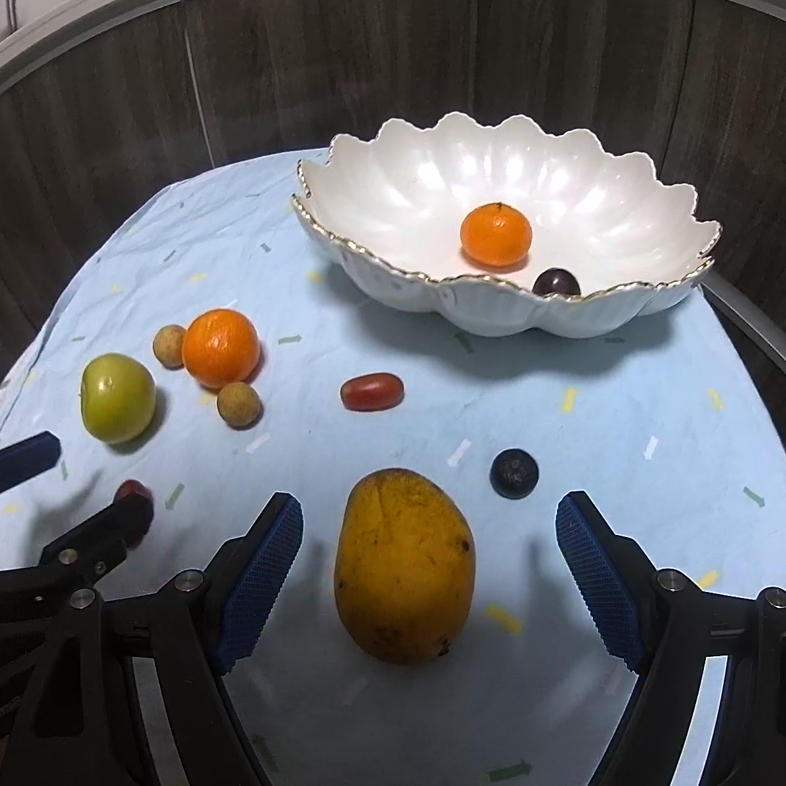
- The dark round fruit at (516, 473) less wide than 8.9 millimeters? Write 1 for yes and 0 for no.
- 0
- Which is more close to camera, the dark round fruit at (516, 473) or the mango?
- The mango
